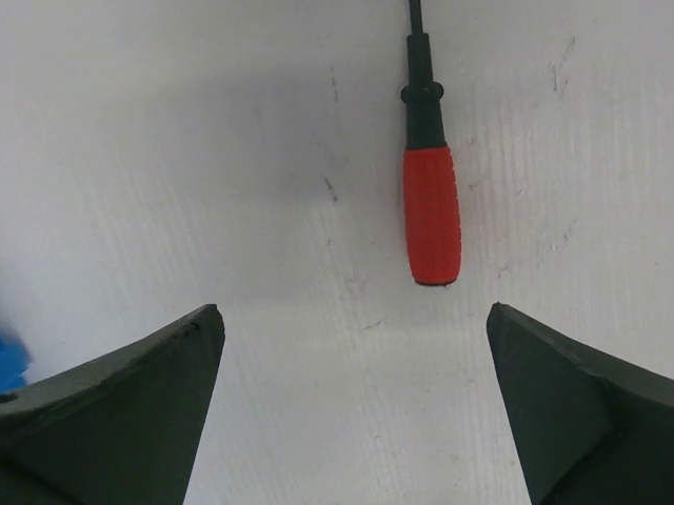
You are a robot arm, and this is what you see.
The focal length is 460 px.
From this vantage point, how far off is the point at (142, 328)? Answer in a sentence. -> It's roughly 234 millimeters from the lens.
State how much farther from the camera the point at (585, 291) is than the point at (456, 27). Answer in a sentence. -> The point at (585, 291) is farther by 28 millimeters.
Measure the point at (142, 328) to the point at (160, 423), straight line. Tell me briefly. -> Straight line: 143 millimeters.
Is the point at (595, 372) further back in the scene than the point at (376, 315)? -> No.
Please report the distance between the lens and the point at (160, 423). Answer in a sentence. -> The depth is 103 millimeters.
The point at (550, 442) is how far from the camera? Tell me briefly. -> 99 millimeters.
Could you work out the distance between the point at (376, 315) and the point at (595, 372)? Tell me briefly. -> About 138 millimeters apart.
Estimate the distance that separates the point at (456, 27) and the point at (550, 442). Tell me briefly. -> Around 151 millimeters, point to point.
